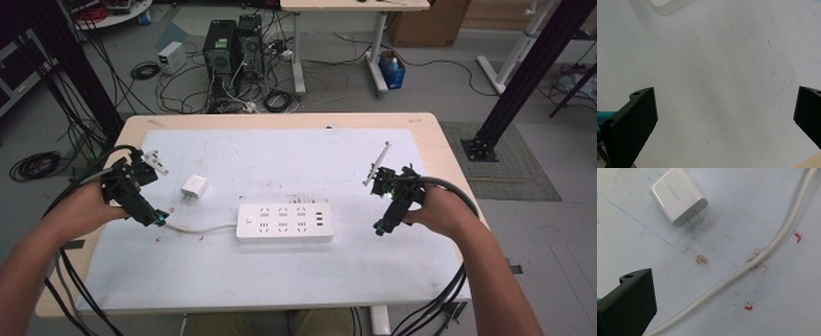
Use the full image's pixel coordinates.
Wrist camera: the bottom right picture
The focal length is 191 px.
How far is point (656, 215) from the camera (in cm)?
23.8
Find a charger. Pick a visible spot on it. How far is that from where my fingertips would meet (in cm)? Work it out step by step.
Where the fingertips would meet: at (742, 286), depth ≈ 11.4 cm
Charger: at (678, 201), depth ≈ 20.5 cm
Forward = object depth − fingertip depth = 20.5 − 11.4 = 9.1 cm
Right of the fingertips ≈ -6.1 cm
Down from the fingertips ≈ -8.5 cm
Straight-line distance = √(forward² + right² + down²) = √(9.1² + (-6.1)² + (-8.5)²) = 13.9 cm
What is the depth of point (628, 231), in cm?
24.5
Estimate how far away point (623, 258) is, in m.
0.248
